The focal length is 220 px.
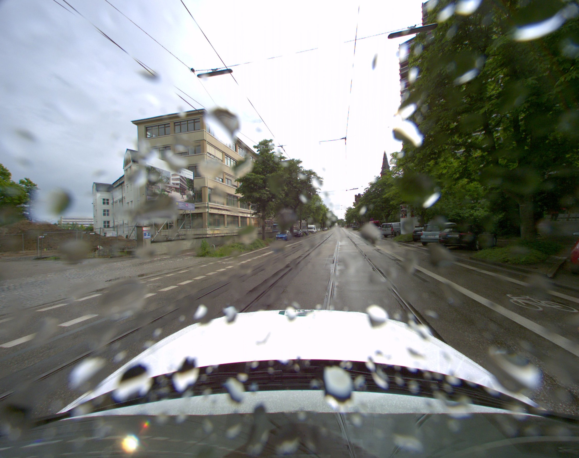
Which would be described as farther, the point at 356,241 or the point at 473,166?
the point at 356,241

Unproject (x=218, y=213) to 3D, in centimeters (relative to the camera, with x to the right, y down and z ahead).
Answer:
(-1348, -244, 3880)

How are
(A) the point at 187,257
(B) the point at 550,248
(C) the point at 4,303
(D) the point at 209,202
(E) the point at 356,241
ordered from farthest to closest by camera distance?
(D) the point at 209,202, (E) the point at 356,241, (A) the point at 187,257, (B) the point at 550,248, (C) the point at 4,303

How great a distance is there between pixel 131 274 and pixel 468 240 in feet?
53.3

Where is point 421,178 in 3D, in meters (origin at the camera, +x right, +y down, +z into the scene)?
(12.58, -4.77, 21.28)

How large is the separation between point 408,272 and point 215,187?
120 feet

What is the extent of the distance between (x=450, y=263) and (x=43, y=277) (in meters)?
15.8

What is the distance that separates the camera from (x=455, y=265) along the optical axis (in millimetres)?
8053

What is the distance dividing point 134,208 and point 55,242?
22.0 m

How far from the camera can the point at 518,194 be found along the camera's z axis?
1020 cm

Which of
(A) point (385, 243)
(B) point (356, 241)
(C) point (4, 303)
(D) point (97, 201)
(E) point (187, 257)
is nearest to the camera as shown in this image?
(C) point (4, 303)

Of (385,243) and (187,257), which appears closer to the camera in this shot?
(187,257)

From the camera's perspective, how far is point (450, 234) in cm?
1205

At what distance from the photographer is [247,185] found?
68.2 ft

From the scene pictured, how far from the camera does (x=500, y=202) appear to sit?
15.9 m

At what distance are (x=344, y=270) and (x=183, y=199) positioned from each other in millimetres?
15884

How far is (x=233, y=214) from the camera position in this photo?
44.3m

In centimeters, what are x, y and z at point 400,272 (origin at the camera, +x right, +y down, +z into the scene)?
(348, 142, 703)

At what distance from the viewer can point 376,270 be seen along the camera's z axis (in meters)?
7.61

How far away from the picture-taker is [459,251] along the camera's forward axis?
1169 centimetres

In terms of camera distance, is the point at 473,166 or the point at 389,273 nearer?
the point at 389,273

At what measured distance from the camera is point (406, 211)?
83.6ft

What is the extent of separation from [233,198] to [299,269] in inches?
1665
